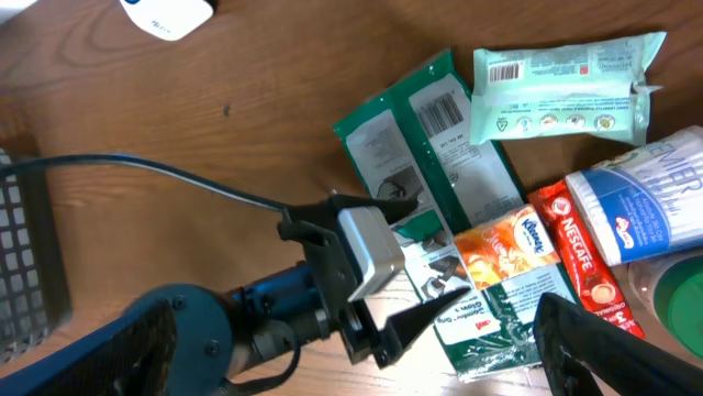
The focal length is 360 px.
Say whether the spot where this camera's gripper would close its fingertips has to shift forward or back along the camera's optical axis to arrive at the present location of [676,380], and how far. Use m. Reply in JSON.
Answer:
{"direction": "back", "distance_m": 0.035}

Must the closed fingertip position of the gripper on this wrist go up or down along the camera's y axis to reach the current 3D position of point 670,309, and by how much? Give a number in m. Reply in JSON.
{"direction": "down", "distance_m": 0.038}

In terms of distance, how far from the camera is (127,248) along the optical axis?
573 mm

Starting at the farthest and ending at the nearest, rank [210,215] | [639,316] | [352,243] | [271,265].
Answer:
[210,215], [271,265], [639,316], [352,243]

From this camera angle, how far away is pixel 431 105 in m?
0.34

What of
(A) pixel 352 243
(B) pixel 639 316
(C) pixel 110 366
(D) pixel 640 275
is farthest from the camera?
(B) pixel 639 316

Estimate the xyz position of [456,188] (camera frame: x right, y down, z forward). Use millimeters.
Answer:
(103, -7, 338)

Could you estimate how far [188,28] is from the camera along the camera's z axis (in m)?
0.46

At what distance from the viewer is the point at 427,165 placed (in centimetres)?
34.5

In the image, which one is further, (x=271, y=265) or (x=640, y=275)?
(x=271, y=265)

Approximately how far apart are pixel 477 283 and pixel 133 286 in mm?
540

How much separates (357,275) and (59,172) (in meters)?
0.68

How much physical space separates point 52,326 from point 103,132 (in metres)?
0.36

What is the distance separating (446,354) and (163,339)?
34.5cm

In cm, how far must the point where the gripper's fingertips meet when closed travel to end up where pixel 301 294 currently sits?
15.7

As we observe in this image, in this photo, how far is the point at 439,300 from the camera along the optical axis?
0.25m

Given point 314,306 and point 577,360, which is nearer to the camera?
point 577,360

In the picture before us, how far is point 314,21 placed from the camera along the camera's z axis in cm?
39.5

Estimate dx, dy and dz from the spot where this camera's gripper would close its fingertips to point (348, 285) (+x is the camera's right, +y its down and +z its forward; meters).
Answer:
(0.001, 0.016, 0.109)

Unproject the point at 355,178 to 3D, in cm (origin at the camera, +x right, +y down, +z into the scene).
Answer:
(0.8, -1.9, 39.7)

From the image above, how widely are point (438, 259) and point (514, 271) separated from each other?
0.07 meters

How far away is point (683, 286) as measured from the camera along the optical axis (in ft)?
0.73

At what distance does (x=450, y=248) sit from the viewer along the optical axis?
0.35 metres

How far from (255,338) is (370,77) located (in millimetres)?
274

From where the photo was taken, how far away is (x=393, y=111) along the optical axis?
1.165ft

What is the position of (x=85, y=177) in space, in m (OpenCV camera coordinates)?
(-0.445, -0.031, 0.598)

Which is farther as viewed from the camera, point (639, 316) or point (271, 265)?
point (271, 265)
